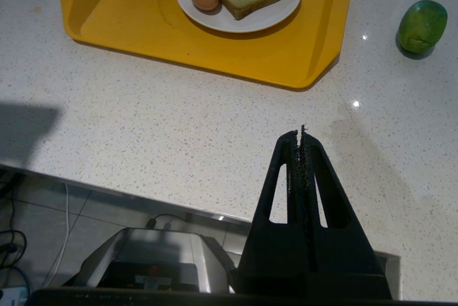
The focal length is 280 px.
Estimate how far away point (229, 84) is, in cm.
39.2
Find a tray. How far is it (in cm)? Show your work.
Location: (282, 55)
Edges: (92, 44), (341, 44)
Size in pixels = 341 - 92 = 249 px
Physical size ~ 36.0 cm
Depth = focal length * physical size / size in pixels = 280 * 36.0 / 249 = 40.5 cm
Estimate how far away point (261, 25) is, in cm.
42.0
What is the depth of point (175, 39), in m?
0.420
